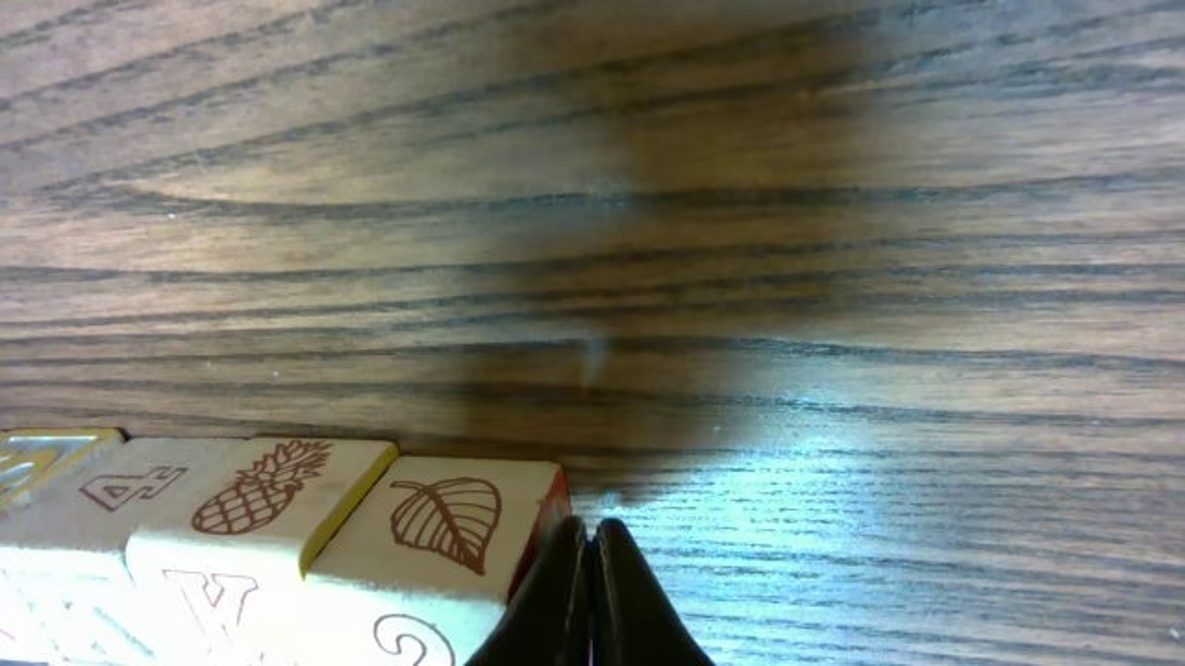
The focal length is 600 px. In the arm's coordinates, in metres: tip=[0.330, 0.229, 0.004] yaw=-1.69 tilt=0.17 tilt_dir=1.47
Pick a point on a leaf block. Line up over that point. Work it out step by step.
Leaf block: at (449, 528)
Where the gripper would land: (597, 503)
Offset right in the image ~ -0.019 m
Offset up in the image ~ 0.008 m, after correcting for the viewing angle (in raw pixels, the point is below the landing spot)
Image right, in the arm's axes = (cos(yaw), sin(yaw)) = (cos(-1.69), sin(-1.69)) = (-0.119, -0.993)
Image up, in the arm's axes = (-sin(yaw), cos(yaw)) = (0.993, -0.119)
Move = offset right * image right + offset up * image up = -0.019 * (-0.119, -0.993) + 0.008 * (0.993, -0.119) = (0.010, 0.018) m
New position = tip + move = (0.330, 0.229) + (0.010, 0.018) = (0.340, 0.247) m
Distance to move = sqrt(0.010**2 + 0.018**2) = 0.021 m
Already lined up (within 0.02 m)? 0.021 >= 0.02, so no
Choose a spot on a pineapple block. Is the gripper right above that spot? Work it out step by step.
Pineapple block: at (250, 491)
Where the gripper would land: (597, 503)
Offset right in the image ~ -0.054 m
Offset up in the image ~ 0.008 m
Image right, in the arm's axes = (cos(yaw), sin(yaw)) = (cos(-1.69), sin(-1.69)) = (-0.119, -0.993)
Image up, in the arm's axes = (-sin(yaw), cos(yaw)) = (0.993, -0.119)
Move = offset right * image right + offset up * image up = -0.054 * (-0.119, -0.993) + 0.008 * (0.993, -0.119) = (0.014, 0.053) m
New position = tip + move = (0.330, 0.229) + (0.014, 0.053) = (0.344, 0.282) m
Distance to move = sqrt(0.014**2 + 0.053**2) = 0.055 m
Lined up (within 0.02 m)? 0.055 >= 0.02, so no
